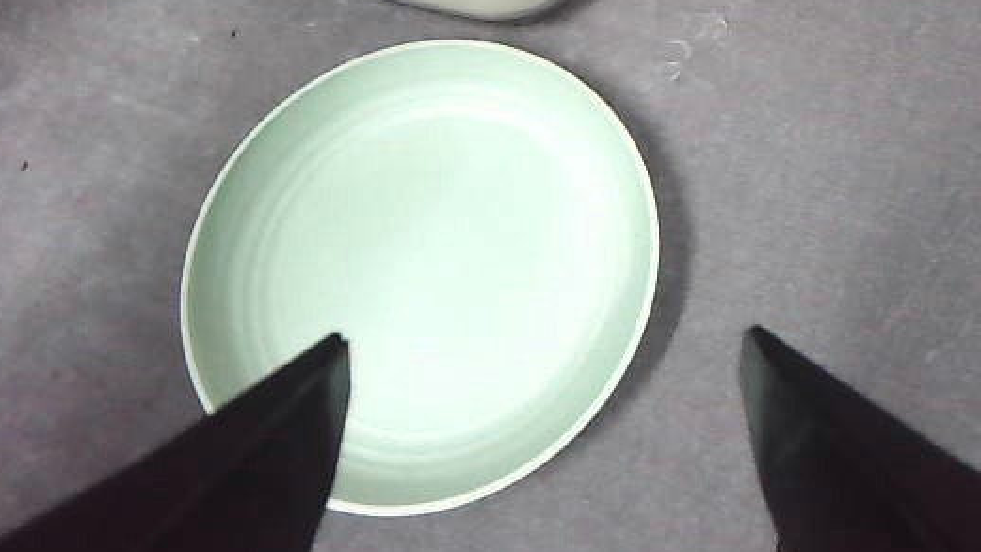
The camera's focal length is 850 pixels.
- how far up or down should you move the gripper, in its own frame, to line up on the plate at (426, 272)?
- down by 10.5 cm
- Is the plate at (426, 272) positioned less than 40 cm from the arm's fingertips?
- yes
